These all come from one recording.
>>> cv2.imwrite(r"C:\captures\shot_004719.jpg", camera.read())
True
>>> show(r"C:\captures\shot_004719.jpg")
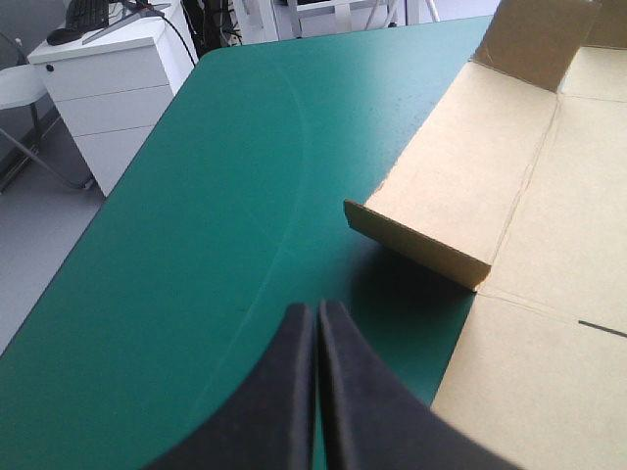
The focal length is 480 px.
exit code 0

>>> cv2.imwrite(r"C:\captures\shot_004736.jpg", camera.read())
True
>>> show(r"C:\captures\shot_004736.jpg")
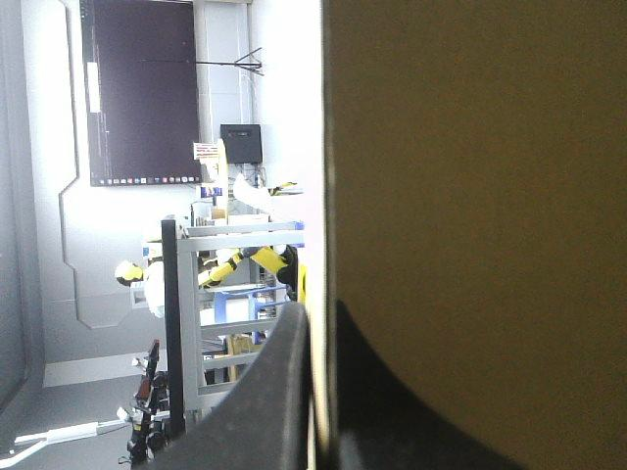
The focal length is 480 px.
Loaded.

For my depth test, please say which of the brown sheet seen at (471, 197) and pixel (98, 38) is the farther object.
Pixel (98, 38) is further.

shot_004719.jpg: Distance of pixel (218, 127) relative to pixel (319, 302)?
Straight line: 29.5 cm.

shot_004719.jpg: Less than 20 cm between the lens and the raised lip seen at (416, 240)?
No

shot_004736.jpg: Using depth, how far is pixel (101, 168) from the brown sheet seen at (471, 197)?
It comes to 521.4 cm.

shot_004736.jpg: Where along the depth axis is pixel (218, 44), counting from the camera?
It's roughly 517.8 cm from the lens.

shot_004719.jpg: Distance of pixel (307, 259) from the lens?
It's about 37.5 cm away.

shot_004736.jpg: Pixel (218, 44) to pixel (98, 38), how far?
117.2 cm or so.

